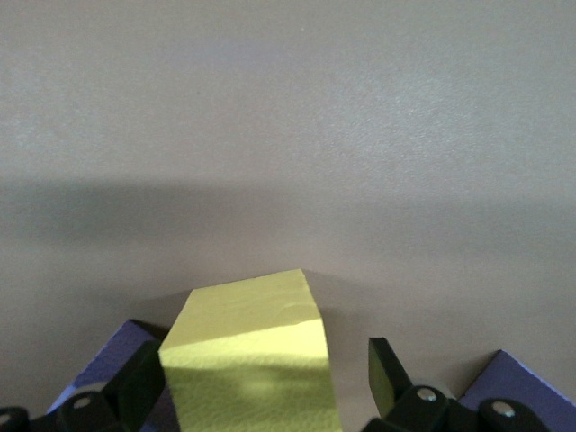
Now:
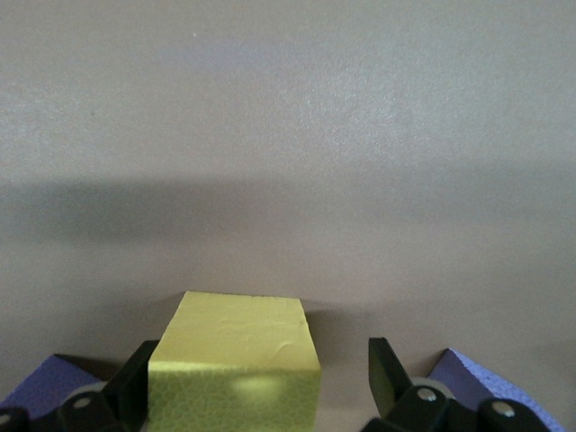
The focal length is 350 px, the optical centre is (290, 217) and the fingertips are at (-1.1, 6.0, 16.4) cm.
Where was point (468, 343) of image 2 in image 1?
[521, 346]
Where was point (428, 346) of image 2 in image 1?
[480, 346]
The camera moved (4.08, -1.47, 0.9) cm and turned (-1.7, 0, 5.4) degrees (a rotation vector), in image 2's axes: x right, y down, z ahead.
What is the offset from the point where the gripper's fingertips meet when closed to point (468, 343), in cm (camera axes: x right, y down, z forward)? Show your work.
Same point in image 1: (521, 346)
Lens distortion: small
Without the rotation = (521, 346) rotated by (1.7, 0, -5.4) degrees = (529, 312)
Parallax in x = 529 - 468 = 61 px
Pixels from centre = 529 - 290 = 239 px
Depth = (focal length * move right - pixels from centre * move ahead) / parallax = (350 * 4.08 - 239 * 0.9) / 61 = (1428 - 215.1) / 61 = 1212.9 / 61 = 19.9 cm
Right of the camera: about 10.2 cm
Down from the camera: about 7.3 cm
From the fingertips = (right, down, depth) - fingertips = (10.2, 7.3, 19.9) - (-1.1, 6.0, 16.4) = (11.3, 1.3, 3.5) cm
Between the fingers? no
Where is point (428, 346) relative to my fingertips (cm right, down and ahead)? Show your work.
Same point in image 1: (480, 346)
Lens distortion: small
Without the rotation = (480, 346) rotated by (1.7, 0, -5.4) degrees = (489, 316)
Parallax in x = 489 - 428 = 61 px
Pixels from centre = 489 - 290 = 199 px
Depth = (focal length * move right - pixels from centre * move ahead) / parallax = (350 * 4.08 - 199 * 0.9) / 61 = (1428 - 179.1) / 61 = 1248.9 / 61 = 20.5 cm
Right of the camera: about 8.2 cm
Down from the camera: about 7.7 cm
From the fingertips = (right, down, depth) - fingertips = (8.2, 7.7, 20.5) - (-1.1, 6.0, 16.4) = (9.3, 1.7, 4.1) cm
Between the fingers? no
